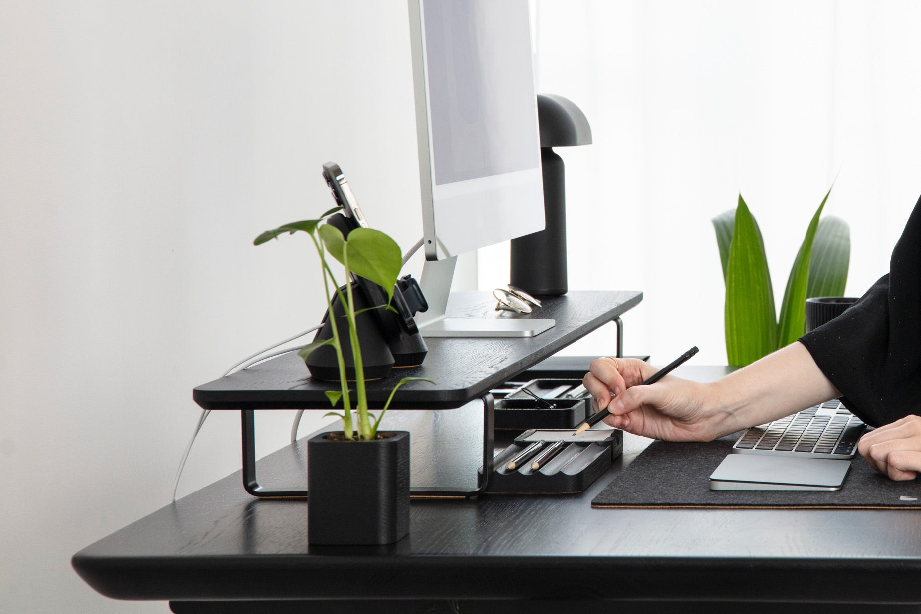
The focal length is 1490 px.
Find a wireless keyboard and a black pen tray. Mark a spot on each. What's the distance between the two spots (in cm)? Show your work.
Wireless keyboard: at (806, 434), depth ≈ 188.6 cm
Black pen tray: at (557, 467), depth ≈ 172.8 cm
Gap in the image plane ≈ 32.6 cm
Depth gap = 188.6 - 172.8 = 15.8 cm
Total distance = sqrt(gap in the image plane^2 + depth gap^2) = sqrt(32.6^2 + 15.8^2) = 36.2 cm
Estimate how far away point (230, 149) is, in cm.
219.8
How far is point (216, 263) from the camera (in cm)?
216.4
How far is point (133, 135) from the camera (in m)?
1.946
